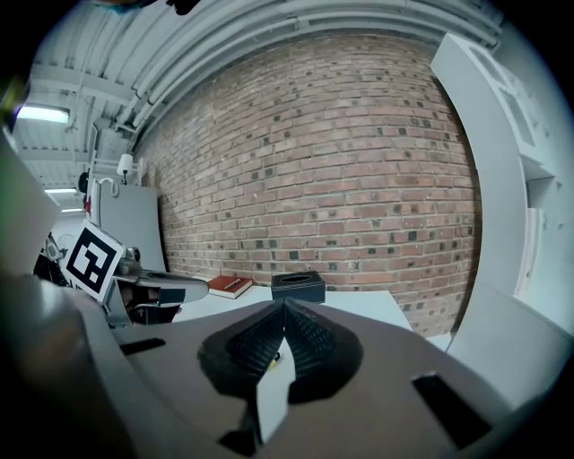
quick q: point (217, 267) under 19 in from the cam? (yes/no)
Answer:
No.
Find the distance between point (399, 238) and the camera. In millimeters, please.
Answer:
464 mm.
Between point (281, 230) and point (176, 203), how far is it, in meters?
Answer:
0.91 m.
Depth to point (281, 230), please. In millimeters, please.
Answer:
629 mm.
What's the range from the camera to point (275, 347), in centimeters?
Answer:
9 cm.
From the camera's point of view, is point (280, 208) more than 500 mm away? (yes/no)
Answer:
Yes.
